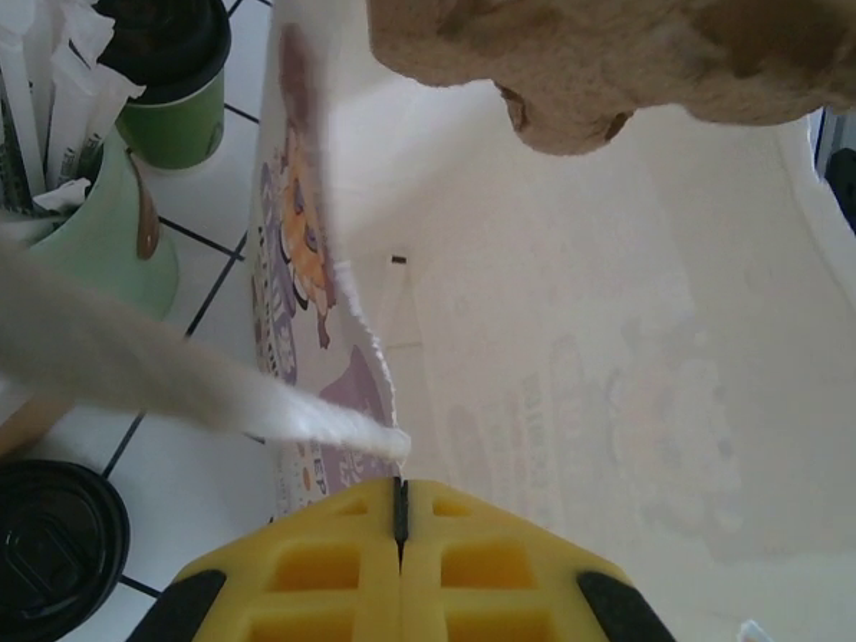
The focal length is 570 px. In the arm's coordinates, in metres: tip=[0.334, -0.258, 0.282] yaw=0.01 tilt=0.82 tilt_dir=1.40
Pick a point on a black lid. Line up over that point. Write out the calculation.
Black lid: at (33, 536)
Spot straight below the gripper: (313, 505)
Error right in the image ≈ -0.147 m
Error up in the image ≈ -0.017 m
Image right, in the arm's axes = (cos(yaw), sin(yaw)) = (cos(0.01), sin(0.01)) = (1.000, 0.010)
Image up, in the arm's axes = (-sin(yaw), cos(yaw)) = (-0.010, 1.000)
Move = error right * image right + error up * image up = -0.147 * (1.000, 0.010) + (-0.017) * (-0.010, 1.000) = (-0.147, -0.018) m
New position = tip + move = (0.334, -0.258) + (-0.147, -0.018) = (0.187, -0.276) m
Distance to move = sqrt((-0.147)^2 + (-0.018)^2) = 0.148 m
Lined up to begin with (within 0.02 m)? 0.148 >= 0.02, so no
